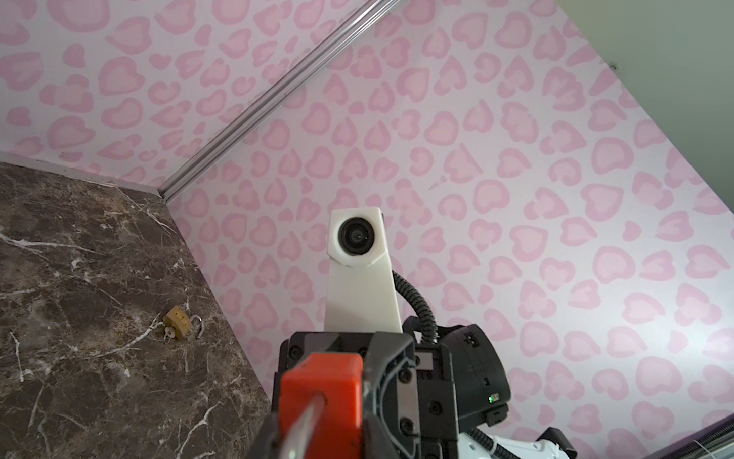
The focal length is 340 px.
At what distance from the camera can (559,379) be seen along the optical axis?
73.5cm

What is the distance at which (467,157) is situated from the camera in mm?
771

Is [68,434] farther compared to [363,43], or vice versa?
[363,43]

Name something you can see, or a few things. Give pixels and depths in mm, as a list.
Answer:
- red padlock (322, 424): 82 mm
- pink wall (529, 199): 758 mm

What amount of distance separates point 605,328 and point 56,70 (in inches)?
40.36

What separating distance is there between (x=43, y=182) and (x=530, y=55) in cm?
92.5

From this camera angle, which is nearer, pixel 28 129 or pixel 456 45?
pixel 28 129

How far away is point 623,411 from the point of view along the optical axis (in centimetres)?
72.0

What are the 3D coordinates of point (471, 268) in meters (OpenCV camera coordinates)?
(0.216, 0.080, 0.765)

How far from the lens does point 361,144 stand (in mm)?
791

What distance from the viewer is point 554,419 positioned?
2.397 feet

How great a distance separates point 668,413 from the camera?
0.712m

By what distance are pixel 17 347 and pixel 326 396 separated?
1.507ft

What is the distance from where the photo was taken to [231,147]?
2.685 feet

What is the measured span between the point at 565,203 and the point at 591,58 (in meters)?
0.268

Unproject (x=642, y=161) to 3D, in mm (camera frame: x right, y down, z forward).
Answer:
(518, -121, 739)

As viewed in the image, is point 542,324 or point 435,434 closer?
point 435,434

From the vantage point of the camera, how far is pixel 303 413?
8.0 cm
